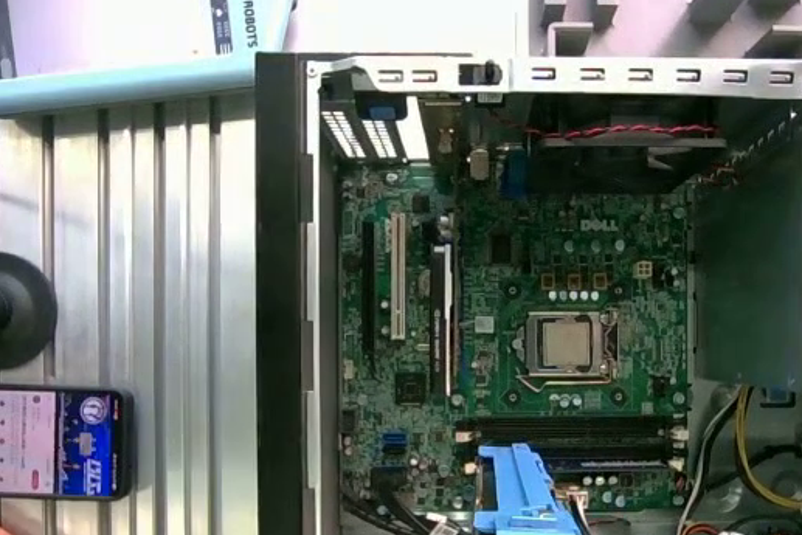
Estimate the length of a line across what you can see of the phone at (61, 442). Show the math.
Actual size ≈ 7.7 cm
Edge pixels: (61, 388), (61, 498)
Size in pixels = 498 - 388 = 110 px
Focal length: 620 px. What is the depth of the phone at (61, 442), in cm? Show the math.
Distance = focal length × actual size / size in pixels = 620 × 7.7 / 110 = 43.4 cm
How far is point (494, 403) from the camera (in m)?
0.428
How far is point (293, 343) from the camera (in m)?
0.272
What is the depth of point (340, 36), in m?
0.440
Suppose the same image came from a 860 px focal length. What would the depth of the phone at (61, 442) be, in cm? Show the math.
Distance = focal length × actual size / size in pixels = 860 × 7.7 / 110 = 60.2 cm
